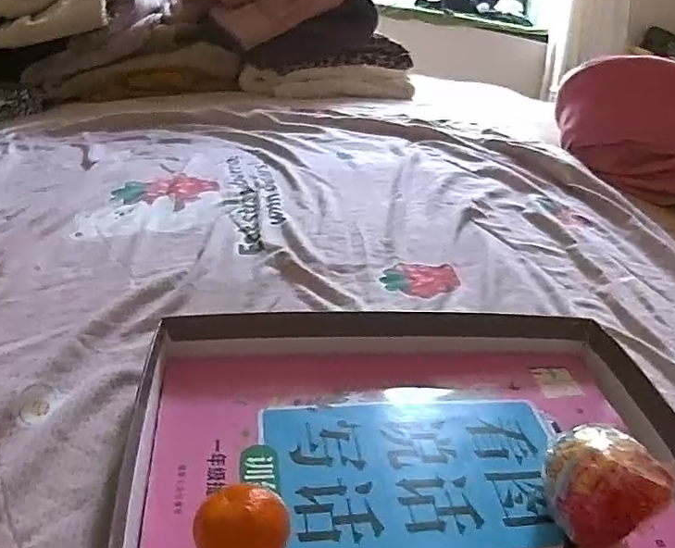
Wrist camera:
### which is nearer, the spot at pixel (273, 525) or the spot at pixel (194, 64)
Use a full sentence.
Comparing how far the spot at pixel (273, 525) and the spot at pixel (194, 64) are from the camera, the nearer is the spot at pixel (273, 525).

### How far does the spot at pixel (403, 31) sit from the spot at pixel (273, 525)? Use a full sentence.
Between the spot at pixel (273, 525) and the spot at pixel (403, 31), the distance is 113.4 inches.

### From this vantage point, how far off is the spot at pixel (473, 183)? Use a full sentence.
From the viewpoint of this photo, the spot at pixel (473, 183) is 27.1 inches away.

### I wonder if the spot at pixel (118, 525) is further away from the camera than the spot at pixel (403, 31).
No.

### Camera distance of the spot at pixel (16, 142)? Use a full sentence.
As far as I can tell, the spot at pixel (16, 142) is 31.1 inches from the camera.

### How far into the scene is the spot at pixel (670, 540), counting from the camera? Use a full sentence.
The camera is separated from the spot at pixel (670, 540) by 9.4 inches.

### From the spot at pixel (118, 525), how far is the spot at pixel (194, 64)? Use a full sentence.
The real-world distance between the spot at pixel (118, 525) and the spot at pixel (194, 64) is approximately 45.6 inches.

